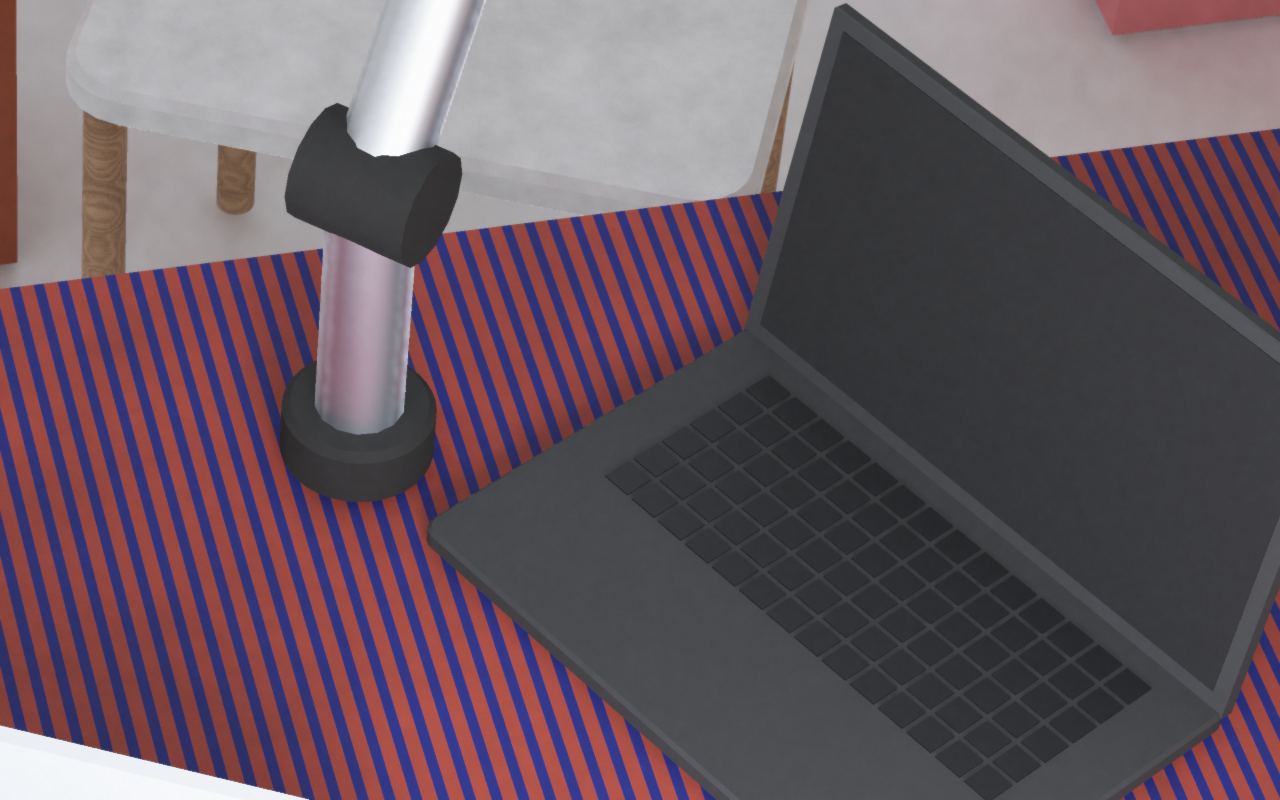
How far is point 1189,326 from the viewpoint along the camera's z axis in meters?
2.29

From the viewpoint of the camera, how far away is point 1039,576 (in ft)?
7.93

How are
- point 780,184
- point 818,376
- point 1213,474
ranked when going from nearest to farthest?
point 1213,474
point 818,376
point 780,184

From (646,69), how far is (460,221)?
577mm

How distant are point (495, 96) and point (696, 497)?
2.385 ft

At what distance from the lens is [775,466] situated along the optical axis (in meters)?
2.45

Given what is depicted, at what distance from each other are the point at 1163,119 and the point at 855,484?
1.45 metres

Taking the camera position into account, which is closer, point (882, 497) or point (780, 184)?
point (882, 497)

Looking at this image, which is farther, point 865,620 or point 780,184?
point 780,184

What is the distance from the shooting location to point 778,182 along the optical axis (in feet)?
12.31

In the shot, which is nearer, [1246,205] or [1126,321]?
[1126,321]

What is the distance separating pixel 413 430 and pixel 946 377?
0.26 meters

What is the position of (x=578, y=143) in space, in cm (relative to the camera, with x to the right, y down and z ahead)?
(-3.8, -15.8, 308.6)

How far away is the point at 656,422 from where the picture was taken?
8.091ft

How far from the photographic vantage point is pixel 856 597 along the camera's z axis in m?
2.40

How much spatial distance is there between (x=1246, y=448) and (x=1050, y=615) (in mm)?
155

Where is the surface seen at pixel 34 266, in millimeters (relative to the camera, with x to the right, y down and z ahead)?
(-438, -97, 3623)

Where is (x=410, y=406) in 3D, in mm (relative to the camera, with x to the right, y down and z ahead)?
(-111, 3, 2427)

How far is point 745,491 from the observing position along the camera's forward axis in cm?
243.7

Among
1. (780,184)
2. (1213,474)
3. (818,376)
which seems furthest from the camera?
(780,184)

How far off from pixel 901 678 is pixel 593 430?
21.1 cm

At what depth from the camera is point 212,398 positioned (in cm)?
246.8

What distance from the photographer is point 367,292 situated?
7.687ft
